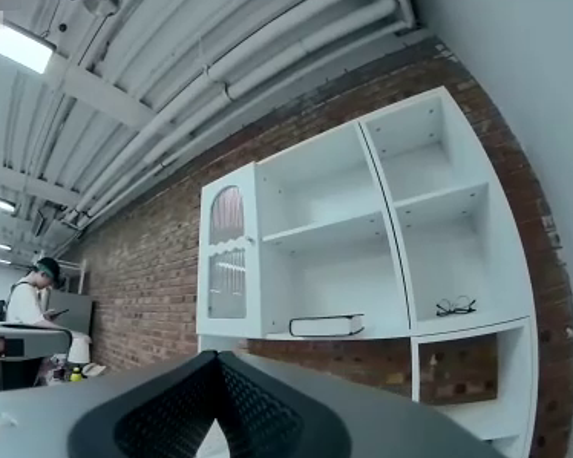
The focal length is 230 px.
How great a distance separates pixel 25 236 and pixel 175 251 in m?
4.284

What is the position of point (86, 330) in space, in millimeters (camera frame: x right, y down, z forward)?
(-2062, 1089, 1725)

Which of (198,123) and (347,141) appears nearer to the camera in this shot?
(347,141)

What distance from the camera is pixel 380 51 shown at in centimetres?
111.7

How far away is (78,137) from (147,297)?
5.652 feet

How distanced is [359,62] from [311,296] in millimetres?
1258

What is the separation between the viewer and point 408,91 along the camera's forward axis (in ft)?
3.280

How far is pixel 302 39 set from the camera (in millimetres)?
985

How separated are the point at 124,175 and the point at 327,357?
80.33 inches

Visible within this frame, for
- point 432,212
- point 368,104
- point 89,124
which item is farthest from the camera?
point 89,124

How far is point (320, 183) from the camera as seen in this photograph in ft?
3.306

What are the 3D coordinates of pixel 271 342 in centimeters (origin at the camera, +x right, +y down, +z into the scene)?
(-4.8, 49.7, 96.0)

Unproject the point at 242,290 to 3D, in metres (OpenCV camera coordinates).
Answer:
(-0.140, 0.205, 0.746)

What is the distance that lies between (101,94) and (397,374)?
7.564 feet

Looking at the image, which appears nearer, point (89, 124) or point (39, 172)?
point (89, 124)

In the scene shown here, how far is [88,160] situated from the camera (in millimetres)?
1875

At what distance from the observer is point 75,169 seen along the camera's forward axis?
1.954 m

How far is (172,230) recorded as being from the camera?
1558mm

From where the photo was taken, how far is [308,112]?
1.254m

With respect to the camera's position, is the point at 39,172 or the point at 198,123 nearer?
the point at 198,123

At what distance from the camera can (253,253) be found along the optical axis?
76.0cm

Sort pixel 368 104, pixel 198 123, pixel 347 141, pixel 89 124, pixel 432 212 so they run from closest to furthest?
1. pixel 432 212
2. pixel 347 141
3. pixel 368 104
4. pixel 198 123
5. pixel 89 124

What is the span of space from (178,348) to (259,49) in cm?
169.7
